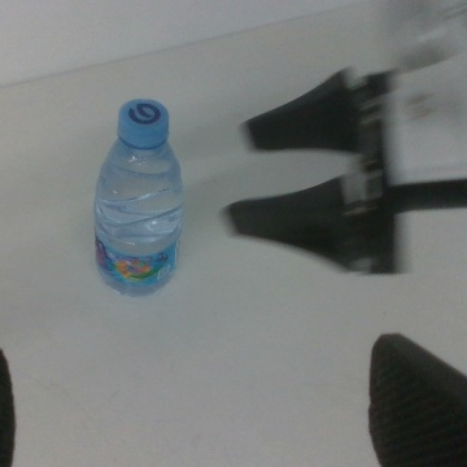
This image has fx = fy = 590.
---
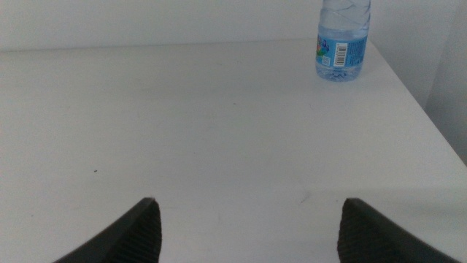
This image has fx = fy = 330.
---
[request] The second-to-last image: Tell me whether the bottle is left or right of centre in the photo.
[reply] Left
